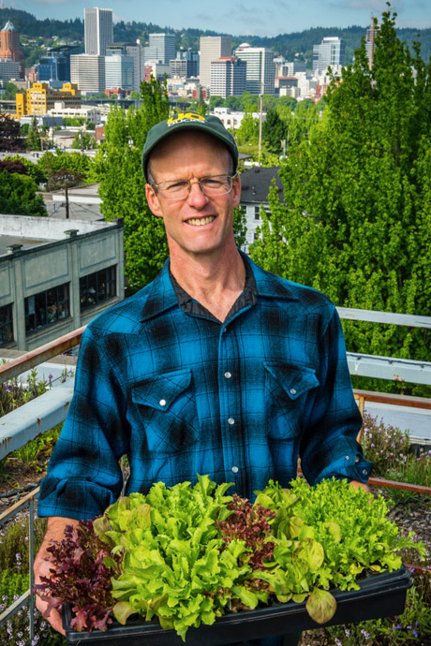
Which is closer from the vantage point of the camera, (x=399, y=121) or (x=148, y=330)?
(x=148, y=330)

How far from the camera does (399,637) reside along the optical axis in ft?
13.0

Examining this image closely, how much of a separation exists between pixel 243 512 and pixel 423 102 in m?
16.4

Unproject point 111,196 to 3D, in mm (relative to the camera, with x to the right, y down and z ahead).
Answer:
(-6229, -7557, 45467)

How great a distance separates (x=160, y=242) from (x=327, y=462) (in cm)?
4280

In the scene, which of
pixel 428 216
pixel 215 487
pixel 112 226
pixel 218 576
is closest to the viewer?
pixel 218 576

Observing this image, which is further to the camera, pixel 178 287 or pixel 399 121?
pixel 399 121

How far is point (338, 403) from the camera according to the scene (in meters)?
2.43

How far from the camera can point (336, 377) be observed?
2447 mm

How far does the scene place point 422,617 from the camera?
402cm

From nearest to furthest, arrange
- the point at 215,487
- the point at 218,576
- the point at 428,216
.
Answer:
the point at 218,576 → the point at 215,487 → the point at 428,216

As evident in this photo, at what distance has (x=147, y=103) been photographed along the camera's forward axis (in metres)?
39.3

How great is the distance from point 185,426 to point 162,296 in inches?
16.6

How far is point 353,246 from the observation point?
1729cm

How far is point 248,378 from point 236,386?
0.04 meters

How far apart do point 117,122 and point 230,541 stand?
43.9 metres

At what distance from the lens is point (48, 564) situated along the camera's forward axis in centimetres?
200

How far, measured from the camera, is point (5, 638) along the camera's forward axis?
148 inches

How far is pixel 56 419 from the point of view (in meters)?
4.56

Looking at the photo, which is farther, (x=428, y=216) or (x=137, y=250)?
(x=137, y=250)

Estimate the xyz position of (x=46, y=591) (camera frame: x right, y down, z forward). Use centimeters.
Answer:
(-42, 67, 186)

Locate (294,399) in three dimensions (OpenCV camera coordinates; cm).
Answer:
(24, 24, 233)

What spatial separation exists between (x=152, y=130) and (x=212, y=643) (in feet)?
4.74
